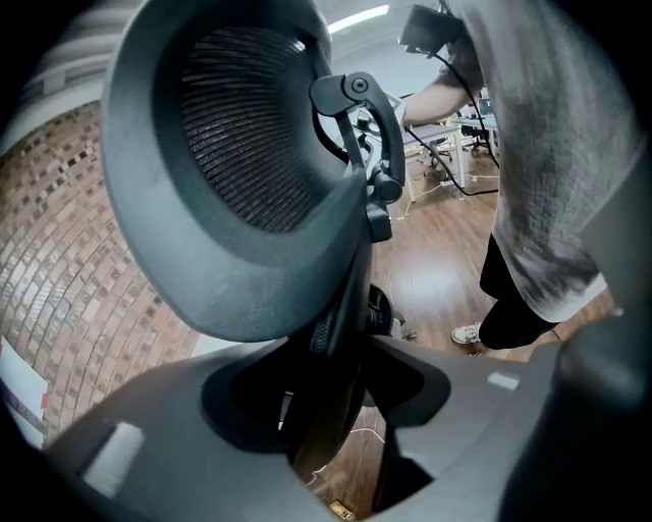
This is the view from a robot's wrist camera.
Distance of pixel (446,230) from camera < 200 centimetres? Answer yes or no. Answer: yes
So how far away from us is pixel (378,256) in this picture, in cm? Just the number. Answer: 139.1
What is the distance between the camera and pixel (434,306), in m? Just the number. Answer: 0.855
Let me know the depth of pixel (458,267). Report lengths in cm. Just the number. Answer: 91.0
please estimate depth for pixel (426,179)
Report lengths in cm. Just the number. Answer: 185.4
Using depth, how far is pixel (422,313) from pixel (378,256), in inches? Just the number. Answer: 25.9
